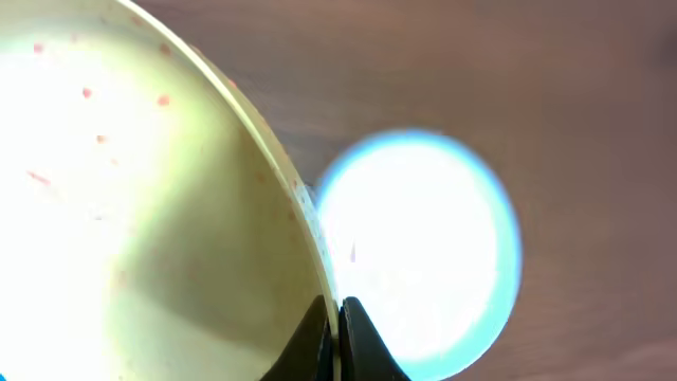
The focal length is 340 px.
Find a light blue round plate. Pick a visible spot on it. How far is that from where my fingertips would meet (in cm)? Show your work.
Where the fingertips would meet: at (334, 315), depth ~ 9.5 cm
Light blue round plate: at (424, 243), depth ~ 29.4 cm
Forward = object depth - fingertip depth = 29.4 - 9.5 = 19.9 cm
Right of the fingertips ~ 7.7 cm
Down from the fingertips ~ 1.2 cm
Straight-line distance = sqrt(forward**2 + right**2 + down**2) = sqrt(19.9**2 + 7.7**2 + 1.2**2) = 21.4 cm
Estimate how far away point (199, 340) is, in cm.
12.3
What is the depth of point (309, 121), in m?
0.287
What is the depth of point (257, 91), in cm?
27.7
